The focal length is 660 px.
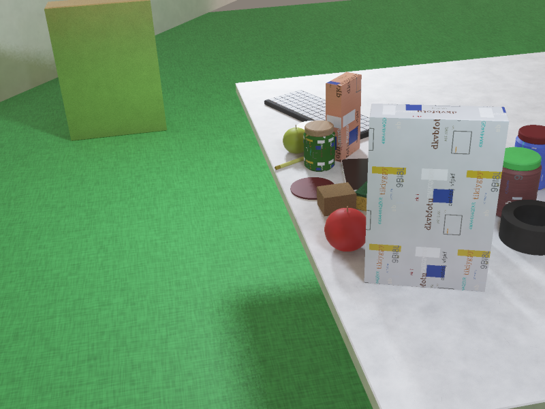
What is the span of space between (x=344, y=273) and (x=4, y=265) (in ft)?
5.19

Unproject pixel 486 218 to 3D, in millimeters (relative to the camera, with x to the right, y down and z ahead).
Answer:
(324, 21, 1000)

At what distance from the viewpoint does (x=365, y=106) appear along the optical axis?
1.81 metres

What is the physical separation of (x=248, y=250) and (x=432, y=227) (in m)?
1.34

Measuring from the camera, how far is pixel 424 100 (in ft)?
6.00

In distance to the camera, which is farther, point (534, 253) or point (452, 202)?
point (534, 253)

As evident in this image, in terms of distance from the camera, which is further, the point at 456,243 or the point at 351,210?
the point at 351,210

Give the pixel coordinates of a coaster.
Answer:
(308, 187)

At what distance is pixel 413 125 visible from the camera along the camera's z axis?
37.37 inches

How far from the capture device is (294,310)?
2014mm

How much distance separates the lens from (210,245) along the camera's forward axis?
92.74 inches

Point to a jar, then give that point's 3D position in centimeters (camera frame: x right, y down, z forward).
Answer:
(319, 146), at (10.2, -12.7, 143.3)

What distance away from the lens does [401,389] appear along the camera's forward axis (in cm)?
88.7

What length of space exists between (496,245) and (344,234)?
0.927ft

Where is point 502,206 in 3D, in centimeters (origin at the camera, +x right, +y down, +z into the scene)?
(43.5, 0.5, 124.6)

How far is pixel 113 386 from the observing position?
176.3 cm

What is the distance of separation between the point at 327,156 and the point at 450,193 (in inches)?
19.27

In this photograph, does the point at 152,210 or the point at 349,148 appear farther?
the point at 152,210

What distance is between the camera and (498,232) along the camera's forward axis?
1219mm

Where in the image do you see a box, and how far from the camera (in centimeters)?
[345,112], 146.3 centimeters
